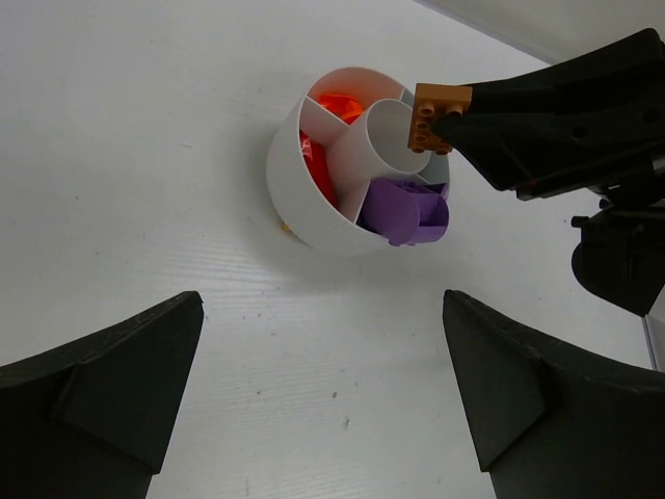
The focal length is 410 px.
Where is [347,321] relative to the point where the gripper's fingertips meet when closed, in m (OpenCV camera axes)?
(0.017, 0.047, 0.236)

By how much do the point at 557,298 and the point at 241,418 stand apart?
0.447m

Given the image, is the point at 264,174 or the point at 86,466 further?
the point at 264,174

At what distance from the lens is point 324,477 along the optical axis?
34.2 cm

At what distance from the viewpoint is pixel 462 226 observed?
1.611ft

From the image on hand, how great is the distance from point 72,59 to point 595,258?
0.440 m

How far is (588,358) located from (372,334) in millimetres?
317

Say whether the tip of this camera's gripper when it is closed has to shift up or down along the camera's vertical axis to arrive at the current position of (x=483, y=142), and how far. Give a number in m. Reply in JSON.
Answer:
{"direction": "up", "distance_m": 0.086}

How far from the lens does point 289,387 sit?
0.344m

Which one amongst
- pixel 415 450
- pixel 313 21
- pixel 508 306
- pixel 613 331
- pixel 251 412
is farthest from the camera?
pixel 613 331

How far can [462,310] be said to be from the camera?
0.128 metres

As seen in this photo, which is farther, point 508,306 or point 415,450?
point 508,306

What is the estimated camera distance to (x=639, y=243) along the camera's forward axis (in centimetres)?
29.7

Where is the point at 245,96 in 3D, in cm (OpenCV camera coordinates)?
(-8.5, -15.1, 38.6)

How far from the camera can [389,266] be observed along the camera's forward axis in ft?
1.389

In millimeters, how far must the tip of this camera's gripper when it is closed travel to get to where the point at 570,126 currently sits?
183

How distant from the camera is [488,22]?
62.8 centimetres

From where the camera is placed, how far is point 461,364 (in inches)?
5.11

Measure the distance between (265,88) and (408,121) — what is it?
15.8 cm

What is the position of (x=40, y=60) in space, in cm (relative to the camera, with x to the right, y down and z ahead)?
(-22.5, -14.8, 30.6)

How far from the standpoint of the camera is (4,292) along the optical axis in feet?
0.871

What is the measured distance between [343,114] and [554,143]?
0.175 m

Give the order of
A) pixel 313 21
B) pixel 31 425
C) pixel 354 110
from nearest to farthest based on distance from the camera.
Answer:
pixel 31 425, pixel 354 110, pixel 313 21

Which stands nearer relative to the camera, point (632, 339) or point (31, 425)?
point (31, 425)

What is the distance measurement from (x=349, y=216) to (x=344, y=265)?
0.318 ft

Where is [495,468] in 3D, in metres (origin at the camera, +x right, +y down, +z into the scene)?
(0.041, 0.055, 0.103)

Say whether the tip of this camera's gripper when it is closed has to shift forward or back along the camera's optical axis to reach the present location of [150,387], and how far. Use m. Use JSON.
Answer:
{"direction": "back", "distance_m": 0.039}
